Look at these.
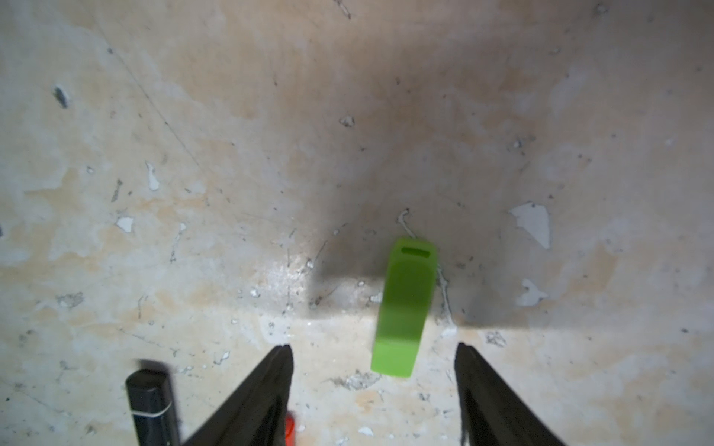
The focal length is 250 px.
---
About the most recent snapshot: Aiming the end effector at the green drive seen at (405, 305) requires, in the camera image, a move up.
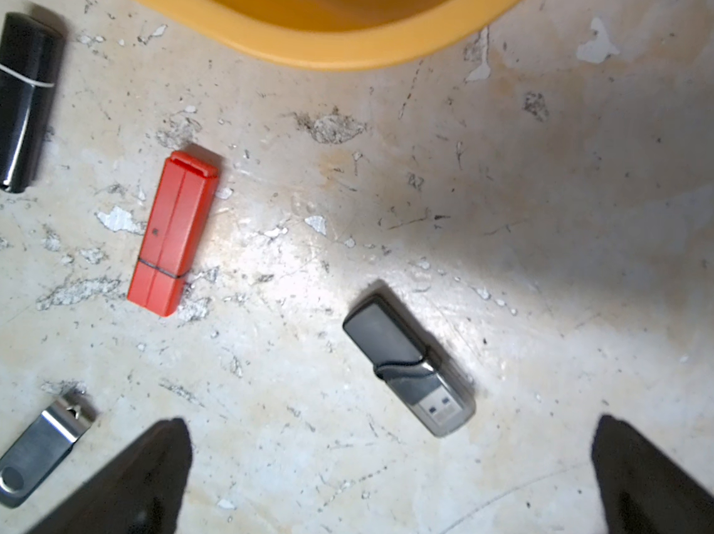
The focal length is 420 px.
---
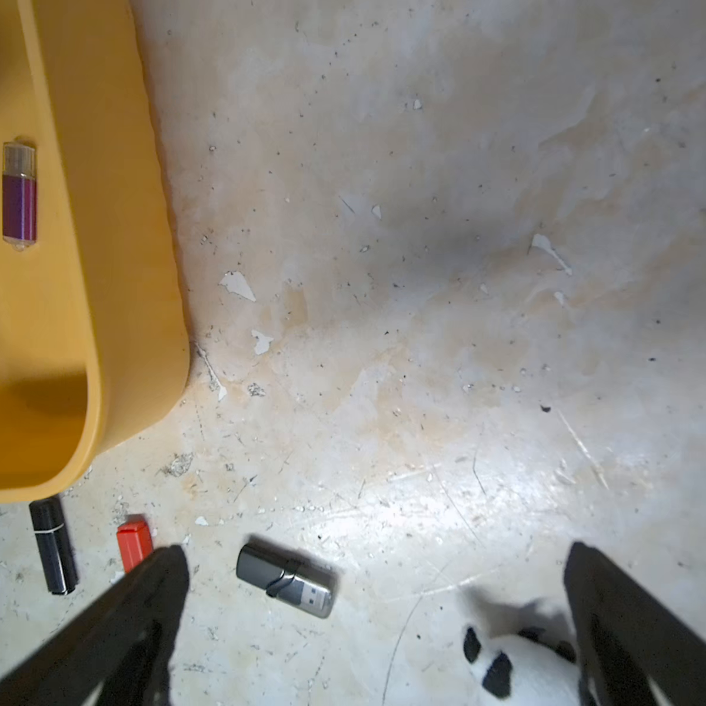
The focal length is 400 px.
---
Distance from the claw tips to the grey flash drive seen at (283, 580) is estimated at 127 millimeters.
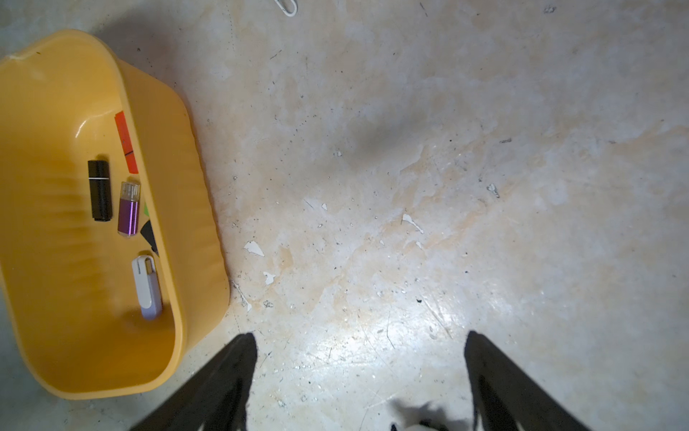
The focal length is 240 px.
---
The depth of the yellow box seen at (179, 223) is 180 millimeters.
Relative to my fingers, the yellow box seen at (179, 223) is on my left.
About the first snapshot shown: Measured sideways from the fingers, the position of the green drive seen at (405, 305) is 16 millimeters to the right.
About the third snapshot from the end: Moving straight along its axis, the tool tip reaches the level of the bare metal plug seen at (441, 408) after 41 millimeters.
